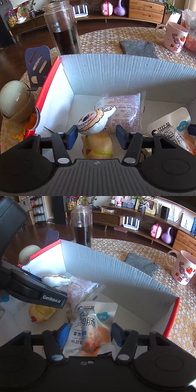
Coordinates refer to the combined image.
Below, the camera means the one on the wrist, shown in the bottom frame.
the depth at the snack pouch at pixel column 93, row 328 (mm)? approximately 132 mm
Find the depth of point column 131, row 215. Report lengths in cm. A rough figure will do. approximately 134 cm
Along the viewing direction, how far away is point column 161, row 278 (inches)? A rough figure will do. approximately 12 in
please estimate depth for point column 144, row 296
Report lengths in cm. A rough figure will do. approximately 18 cm
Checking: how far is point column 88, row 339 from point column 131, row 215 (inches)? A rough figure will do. approximately 72 in
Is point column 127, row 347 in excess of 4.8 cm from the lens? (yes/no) yes
